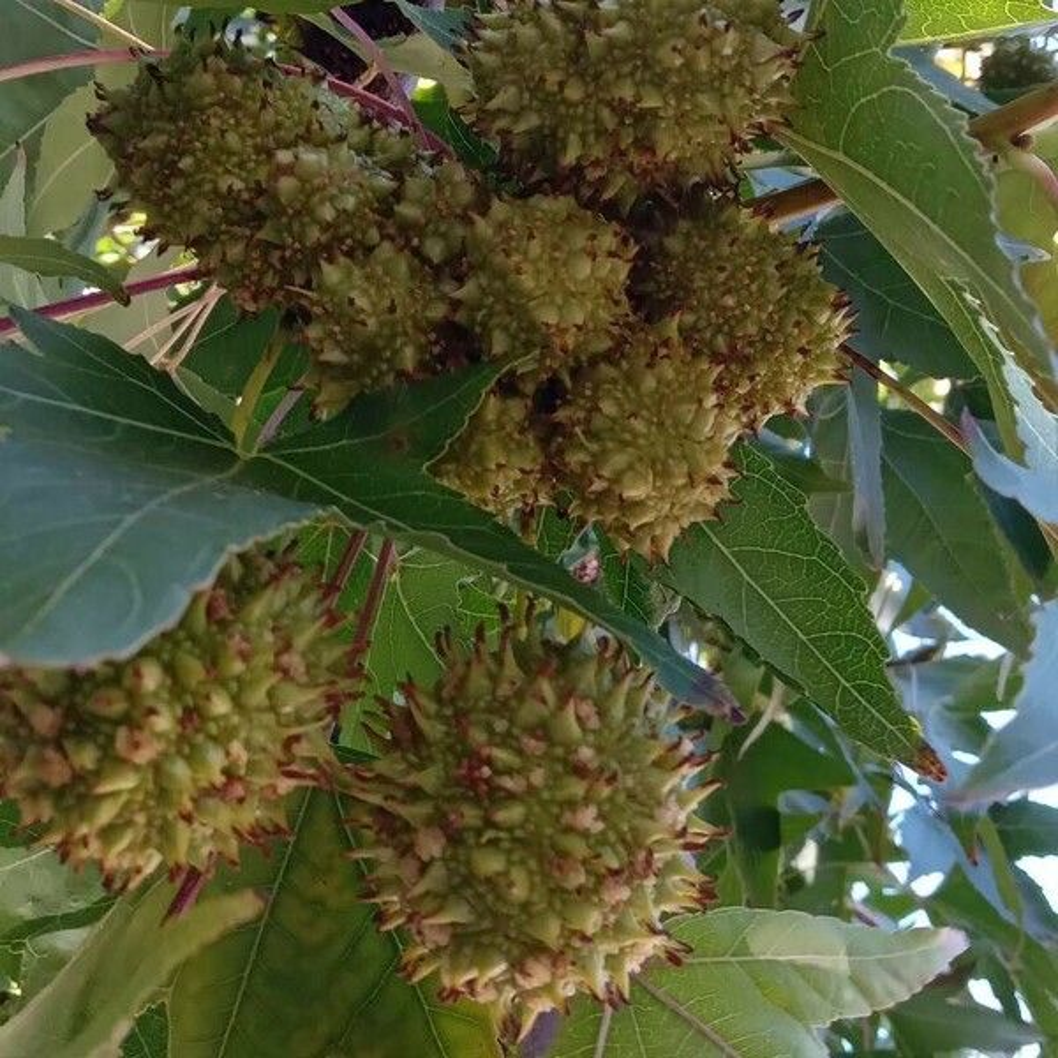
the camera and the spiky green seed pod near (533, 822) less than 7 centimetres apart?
No.
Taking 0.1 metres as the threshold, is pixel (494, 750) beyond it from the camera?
Yes.
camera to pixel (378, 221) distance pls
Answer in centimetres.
19.7 centimetres.
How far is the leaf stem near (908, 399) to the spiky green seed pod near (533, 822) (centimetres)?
8.0 centimetres.
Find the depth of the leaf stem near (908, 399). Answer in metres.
0.235 metres.
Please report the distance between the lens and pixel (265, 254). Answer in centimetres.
19.7 centimetres.
